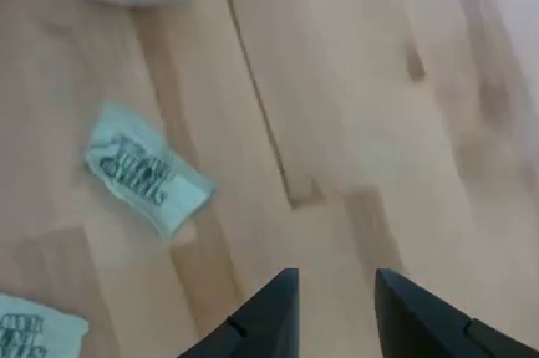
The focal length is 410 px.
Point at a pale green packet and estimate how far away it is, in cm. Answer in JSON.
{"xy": [148, 178], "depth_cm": 17.3}
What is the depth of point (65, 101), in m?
0.174
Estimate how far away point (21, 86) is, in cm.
17.1
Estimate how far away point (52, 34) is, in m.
0.175
